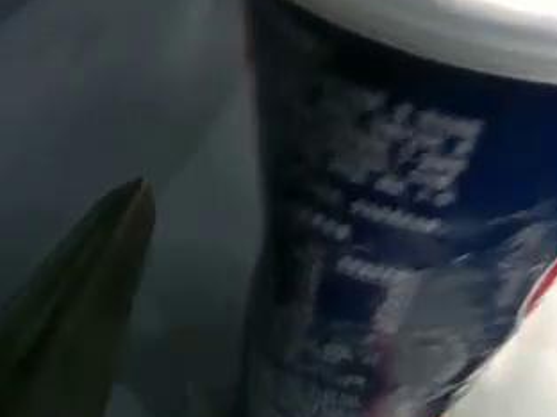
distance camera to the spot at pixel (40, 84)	356 millimetres
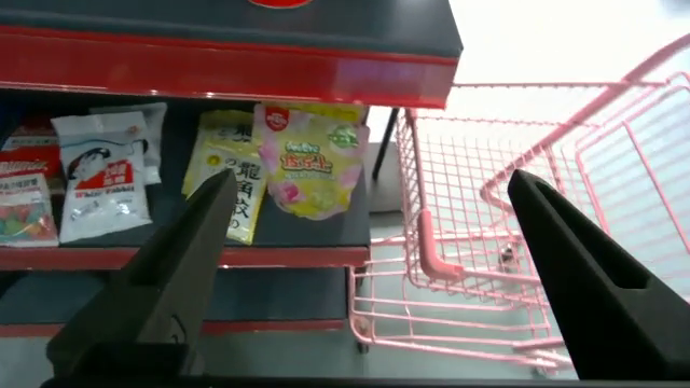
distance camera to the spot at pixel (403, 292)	1074 millimetres
